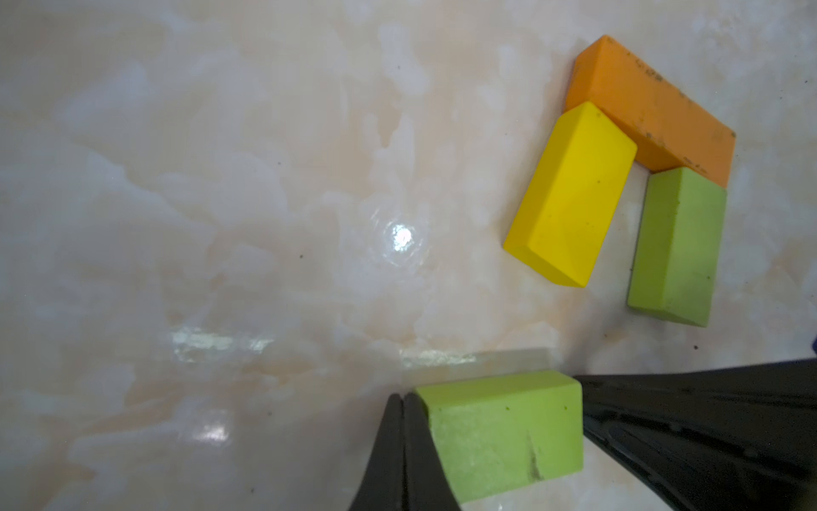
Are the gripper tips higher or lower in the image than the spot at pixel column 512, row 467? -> higher
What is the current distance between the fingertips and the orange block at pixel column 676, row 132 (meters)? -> approx. 0.154 meters
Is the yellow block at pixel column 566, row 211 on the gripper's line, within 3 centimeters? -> no
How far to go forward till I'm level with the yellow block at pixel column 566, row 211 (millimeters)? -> approx. 35 millimeters
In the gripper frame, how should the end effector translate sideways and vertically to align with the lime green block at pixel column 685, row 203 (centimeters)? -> right by 11.9 centimeters; up by 5.0 centimeters
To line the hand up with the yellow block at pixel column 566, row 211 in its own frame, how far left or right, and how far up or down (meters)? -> right by 0.058 meters; up by 0.053 meters
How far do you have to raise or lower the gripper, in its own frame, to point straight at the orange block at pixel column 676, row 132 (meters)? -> up by 0.075 meters
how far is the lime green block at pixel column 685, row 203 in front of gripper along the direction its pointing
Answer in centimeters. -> approx. 5.4 centimeters
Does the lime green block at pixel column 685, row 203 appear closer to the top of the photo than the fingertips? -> yes
